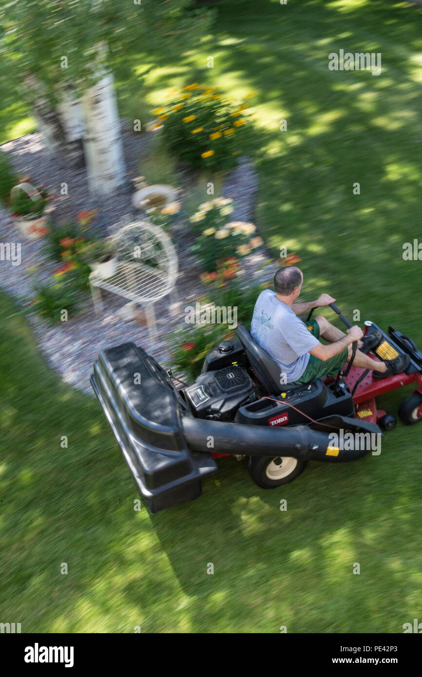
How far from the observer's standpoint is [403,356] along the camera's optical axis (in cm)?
496

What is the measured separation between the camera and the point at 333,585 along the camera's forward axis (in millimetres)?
4207

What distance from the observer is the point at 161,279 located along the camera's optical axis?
20.6ft

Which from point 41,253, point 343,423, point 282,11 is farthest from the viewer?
point 282,11

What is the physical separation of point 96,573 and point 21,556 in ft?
2.03

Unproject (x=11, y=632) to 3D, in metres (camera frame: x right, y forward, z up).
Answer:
(-1.37, 4.23, -2.03)

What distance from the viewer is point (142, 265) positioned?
6320 millimetres

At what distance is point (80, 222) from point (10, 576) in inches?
156

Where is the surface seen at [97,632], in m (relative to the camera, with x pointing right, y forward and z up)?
(-0.77, 4.15, -2.00)

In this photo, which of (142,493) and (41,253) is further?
(41,253)

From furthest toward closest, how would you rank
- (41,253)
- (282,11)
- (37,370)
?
(282,11)
(41,253)
(37,370)

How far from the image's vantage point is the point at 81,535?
468 cm

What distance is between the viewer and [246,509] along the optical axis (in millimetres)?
4707

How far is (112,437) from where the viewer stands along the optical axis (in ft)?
17.5

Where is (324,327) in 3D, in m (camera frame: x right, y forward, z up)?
(0.94, 5.04, 0.09)

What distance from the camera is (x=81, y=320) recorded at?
20.9ft

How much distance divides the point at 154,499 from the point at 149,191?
13.6 feet

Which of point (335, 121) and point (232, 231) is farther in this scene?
point (335, 121)

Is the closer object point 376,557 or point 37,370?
point 376,557

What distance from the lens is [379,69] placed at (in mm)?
9695

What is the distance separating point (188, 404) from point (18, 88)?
377 centimetres

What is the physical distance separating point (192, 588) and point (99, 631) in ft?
2.25

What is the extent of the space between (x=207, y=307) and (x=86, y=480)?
2.07 meters
